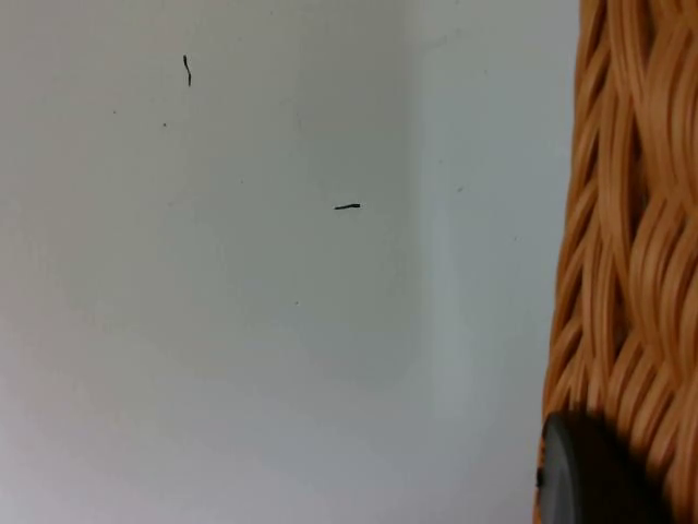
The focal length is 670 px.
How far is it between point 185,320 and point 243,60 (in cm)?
12.9

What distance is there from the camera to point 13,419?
30.8cm

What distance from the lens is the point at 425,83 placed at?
0.358 metres

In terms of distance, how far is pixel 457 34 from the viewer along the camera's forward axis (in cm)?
36.1

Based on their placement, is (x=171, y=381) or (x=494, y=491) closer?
(x=171, y=381)

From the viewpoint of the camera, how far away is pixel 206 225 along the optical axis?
32.7 centimetres

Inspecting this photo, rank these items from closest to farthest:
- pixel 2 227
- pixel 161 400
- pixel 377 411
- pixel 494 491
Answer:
pixel 2 227
pixel 161 400
pixel 377 411
pixel 494 491

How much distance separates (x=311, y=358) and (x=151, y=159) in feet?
0.423

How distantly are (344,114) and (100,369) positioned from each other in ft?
0.568

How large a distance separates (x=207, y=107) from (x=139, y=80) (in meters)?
0.032

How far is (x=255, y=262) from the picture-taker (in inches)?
13.30

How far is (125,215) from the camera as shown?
31.3 cm

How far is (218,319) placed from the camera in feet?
1.100

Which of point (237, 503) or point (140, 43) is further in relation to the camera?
point (237, 503)

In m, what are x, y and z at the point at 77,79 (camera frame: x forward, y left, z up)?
(0.298, 0.121, 0.086)

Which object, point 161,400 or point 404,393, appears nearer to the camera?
point 161,400

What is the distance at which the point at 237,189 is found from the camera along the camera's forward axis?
330 mm

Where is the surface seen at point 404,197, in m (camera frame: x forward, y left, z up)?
(0.363, -0.028, 0.042)

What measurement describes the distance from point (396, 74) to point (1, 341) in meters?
0.230

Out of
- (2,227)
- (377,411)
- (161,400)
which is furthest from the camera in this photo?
(377,411)

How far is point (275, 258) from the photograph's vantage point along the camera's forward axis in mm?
341

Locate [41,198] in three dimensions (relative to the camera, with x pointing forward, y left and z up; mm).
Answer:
(299, 138, 34)
